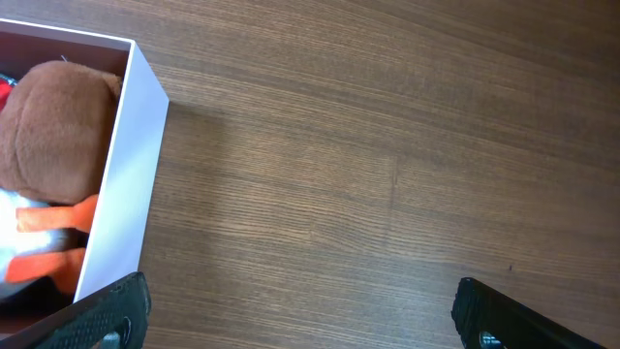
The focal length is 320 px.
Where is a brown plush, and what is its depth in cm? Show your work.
Pixel: (56, 115)
Edges: (39, 200), (69, 62)
Span in pixels = √((69 - 39)² + (200 - 62)²) = 141 px
Real span ≈ 9.6 cm
Distance = focal length · real span / span in pixels = 320 · 9.6 / 141 = 21.8 cm
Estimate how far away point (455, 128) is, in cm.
34.8
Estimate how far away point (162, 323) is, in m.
0.257
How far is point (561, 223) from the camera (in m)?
0.342
